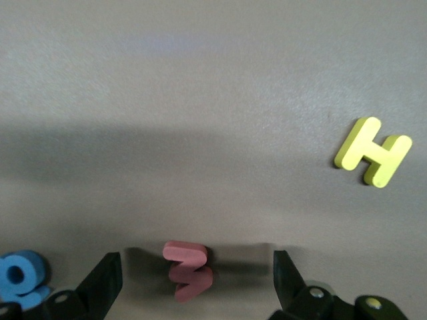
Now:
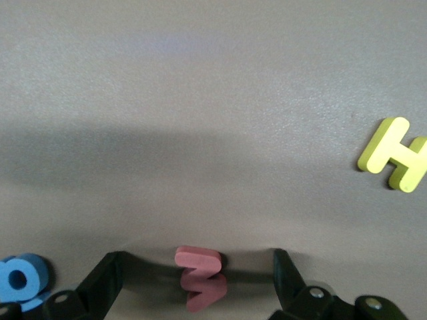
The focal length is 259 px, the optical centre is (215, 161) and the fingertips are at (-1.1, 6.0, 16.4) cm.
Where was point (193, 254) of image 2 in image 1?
[180, 248]
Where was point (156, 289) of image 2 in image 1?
[146, 280]
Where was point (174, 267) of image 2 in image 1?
[163, 260]
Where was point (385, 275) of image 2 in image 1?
[361, 265]
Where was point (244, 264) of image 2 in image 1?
[229, 257]
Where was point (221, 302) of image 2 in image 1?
[207, 292]
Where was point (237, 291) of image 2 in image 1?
[223, 282]
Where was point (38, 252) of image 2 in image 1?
[34, 248]
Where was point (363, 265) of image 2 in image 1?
[340, 256]
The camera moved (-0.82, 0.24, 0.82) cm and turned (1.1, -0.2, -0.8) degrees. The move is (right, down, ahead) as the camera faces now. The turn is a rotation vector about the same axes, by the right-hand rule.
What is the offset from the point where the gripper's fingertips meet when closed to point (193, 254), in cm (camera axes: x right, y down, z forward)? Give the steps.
In image 1: (180, 248)
Lens distortion: small
With the camera's turn undone = (180, 248) rotated by (-1.1, 0.2, 0.8) degrees = (179, 253)
Shift in x = 179 - 193 = -14 px
Pixels from centre = 179 - 215 = -36 px
Depth = (focal length * move right - pixels from centre * move ahead) / shift = (259 * (-0.82) - (-36) * 0.82) / (-14) = (-212.38 - (-29.52)) / (-14) = -182.86 / (-14) = 13.1 cm
Right of the camera = (x - centre x) * depth / focal length = (193 - 215) * 13.1 / 259 = -1.1 cm
Down from the camera = (y - centre y) * depth / focal length = (254 - 161) * 13.1 / 259 = 4.7 cm
Offset = (right, down, depth) - fingertips = (-1.1, 4.7, 13.1) - (-1.1, 6.0, 16.4) = (0.0, -1.3, -3.3) cm
Would closing now pinch that exact spot? maybe
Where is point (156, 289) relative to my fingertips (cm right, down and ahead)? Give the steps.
In image 1: (146, 280)
Lens distortion: small
With the camera's turn undone = (146, 280) rotated by (-1.1, 0.2, 0.8) degrees = (145, 285)
Shift in x = 145 - 156 = -11 px
Pixels from centre = 145 - 215 = -70 px
Depth = (focal length * move right - pixels from centre * move ahead) / shift = (259 * (-0.82) - (-70) * 0.82) / (-11) = (-212.38 - (-57.4)) / (-11) = -154.98 / (-11) = 14.1 cm
Right of the camera = (x - centre x) * depth / focal length = (156 - 215) * 14.1 / 259 = -3.2 cm
Down from the camera = (y - centre y) * depth / focal length = (289 - 161) * 14.1 / 259 = 7.0 cm
Offset = (right, down, depth) - fingertips = (-3.2, 7.0, 14.1) - (-1.1, 6.0, 16.4) = (-2.1, 1.0, -2.3) cm
Would closing now pinch that exact spot? maybe
